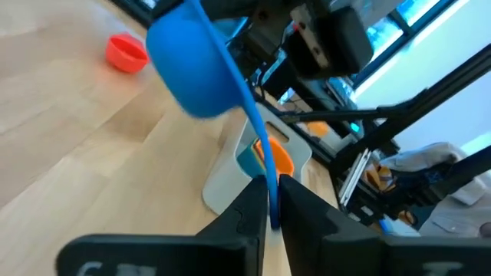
Q: Need the left-right offset of the red cup wrt the fingertips. Answer in inches. Tell me briefly.
A: 7.9 inches to the left, more or less.
Q: How far is the red cup from the tool's pointing line, up or down, in the wrist camera image (inches)? Tell me briefly.
A: 2.0 inches up in the wrist view.
Q: Advance the TCP 30 inches along its approach direction: would it remain short of the red cup?
A: No
